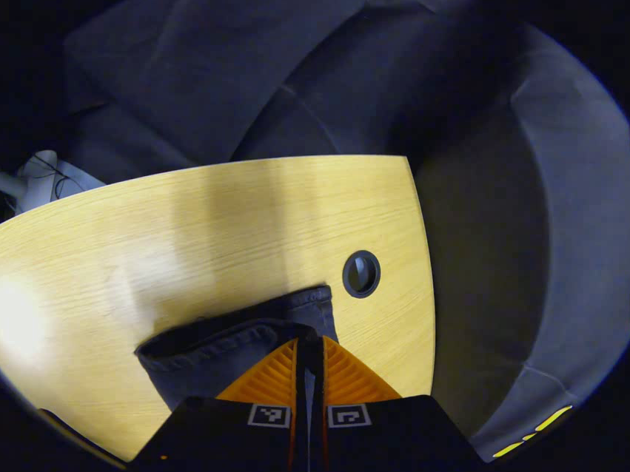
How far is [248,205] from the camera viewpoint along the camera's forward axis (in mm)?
205

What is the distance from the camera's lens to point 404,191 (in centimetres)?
31.6

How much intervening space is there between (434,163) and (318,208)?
18.8cm

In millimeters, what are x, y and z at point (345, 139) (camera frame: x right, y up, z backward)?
(59, 215, -427)

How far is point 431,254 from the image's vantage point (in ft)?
1.106

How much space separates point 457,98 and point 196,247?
0.350 metres

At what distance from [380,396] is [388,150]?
1.176 feet

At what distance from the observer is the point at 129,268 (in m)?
0.146

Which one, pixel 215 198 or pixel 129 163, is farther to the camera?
pixel 129 163

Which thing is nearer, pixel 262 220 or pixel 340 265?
pixel 262 220

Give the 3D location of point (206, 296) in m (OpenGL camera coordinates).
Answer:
(-0.091, -0.057, -0.178)

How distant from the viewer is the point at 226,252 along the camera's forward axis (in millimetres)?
192

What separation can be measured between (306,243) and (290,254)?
0.021 meters

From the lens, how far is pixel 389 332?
11.45 inches

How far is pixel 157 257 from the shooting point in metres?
0.160

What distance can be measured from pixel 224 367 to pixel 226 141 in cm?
56.5

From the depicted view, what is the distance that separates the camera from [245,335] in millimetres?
161

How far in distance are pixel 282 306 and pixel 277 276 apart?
0.032 m

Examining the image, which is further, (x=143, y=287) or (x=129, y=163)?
(x=129, y=163)

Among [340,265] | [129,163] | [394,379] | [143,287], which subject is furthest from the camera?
[129,163]

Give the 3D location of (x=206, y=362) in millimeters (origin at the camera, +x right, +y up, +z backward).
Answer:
(-84, -108, -143)

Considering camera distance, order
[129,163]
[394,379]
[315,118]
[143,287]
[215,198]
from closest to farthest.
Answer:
[143,287] < [215,198] < [394,379] < [315,118] < [129,163]

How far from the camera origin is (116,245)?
5.59 inches
